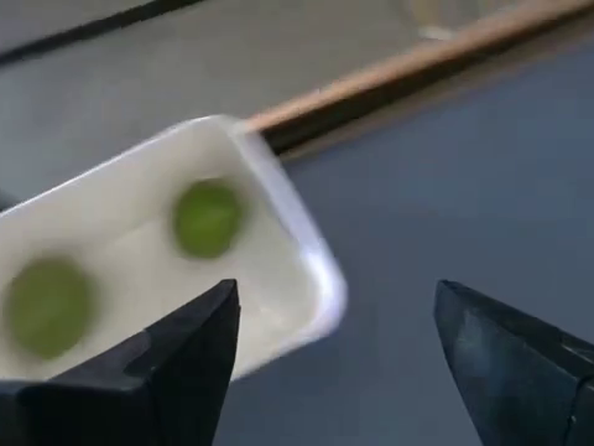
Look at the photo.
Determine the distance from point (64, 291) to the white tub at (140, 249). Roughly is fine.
0.05 m.
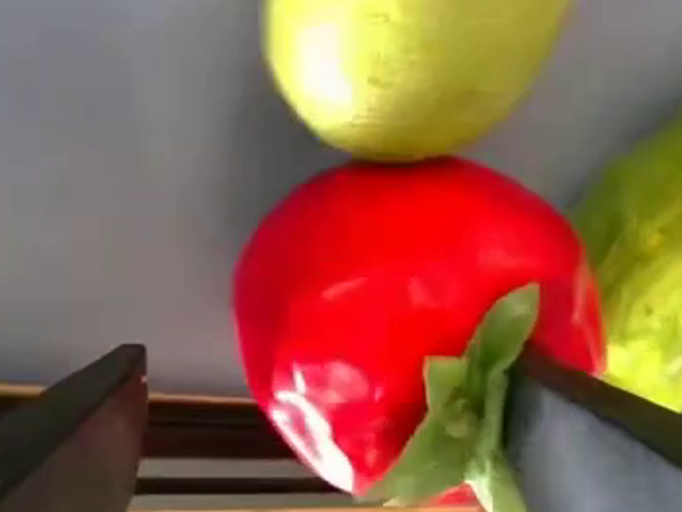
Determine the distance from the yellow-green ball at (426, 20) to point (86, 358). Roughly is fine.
0.11 m.
